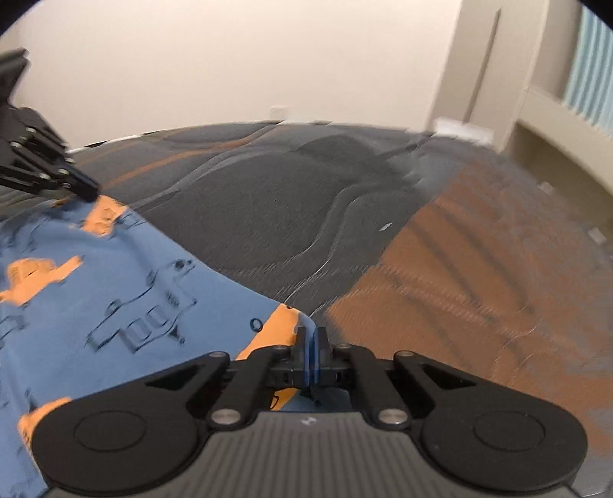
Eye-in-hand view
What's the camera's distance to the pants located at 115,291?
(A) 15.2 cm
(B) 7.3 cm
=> (A) 15.2 cm
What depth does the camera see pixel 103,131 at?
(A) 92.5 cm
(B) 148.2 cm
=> (A) 92.5 cm
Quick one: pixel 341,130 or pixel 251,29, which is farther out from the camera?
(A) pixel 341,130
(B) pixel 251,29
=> (B) pixel 251,29
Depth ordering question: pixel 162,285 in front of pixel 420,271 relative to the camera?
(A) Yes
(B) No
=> (A) Yes
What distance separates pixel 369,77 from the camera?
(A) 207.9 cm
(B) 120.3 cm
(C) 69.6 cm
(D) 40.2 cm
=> (B) 120.3 cm
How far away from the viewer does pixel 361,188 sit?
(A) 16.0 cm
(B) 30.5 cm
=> (B) 30.5 cm
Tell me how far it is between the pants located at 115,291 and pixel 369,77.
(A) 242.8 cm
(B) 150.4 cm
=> (B) 150.4 cm
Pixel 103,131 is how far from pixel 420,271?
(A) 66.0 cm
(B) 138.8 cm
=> (B) 138.8 cm
